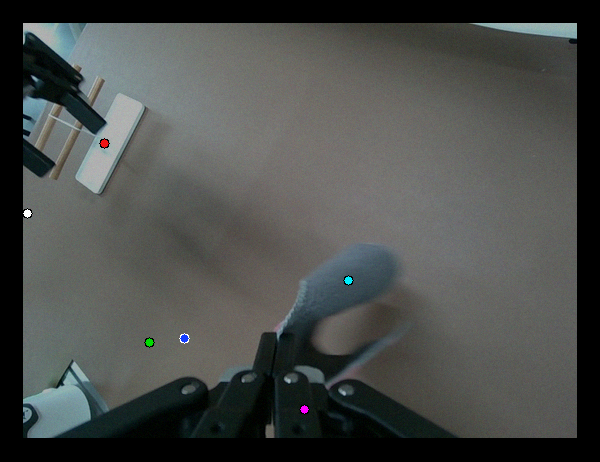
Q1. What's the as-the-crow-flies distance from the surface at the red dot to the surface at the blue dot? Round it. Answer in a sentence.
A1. The surface at the blue dot lies at a distance from the surface at the red dot of about 0.54m.

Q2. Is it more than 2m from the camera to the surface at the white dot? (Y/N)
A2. N

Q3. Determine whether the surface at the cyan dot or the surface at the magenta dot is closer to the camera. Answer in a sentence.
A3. Measured from the camera, the closer of the surface at the cyan dot and the surface at the magenta dot is the surface at the magenta dot.

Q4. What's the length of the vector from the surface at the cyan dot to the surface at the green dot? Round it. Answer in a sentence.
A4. The surface at the cyan dot and the surface at the green dot sit about 0.58m from each other.

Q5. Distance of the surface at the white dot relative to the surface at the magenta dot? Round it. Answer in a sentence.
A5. A string stretched from the surface at the magenta dot to the surface at the white dot would measure 1.11m.

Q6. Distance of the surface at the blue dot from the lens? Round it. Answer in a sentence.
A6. Measured from the camera, the surface at the blue dot is 0.63m away.

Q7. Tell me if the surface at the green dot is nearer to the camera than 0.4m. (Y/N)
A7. N

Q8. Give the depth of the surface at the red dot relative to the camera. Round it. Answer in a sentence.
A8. The distance from the camera to the surface at the red dot is 0.83m.

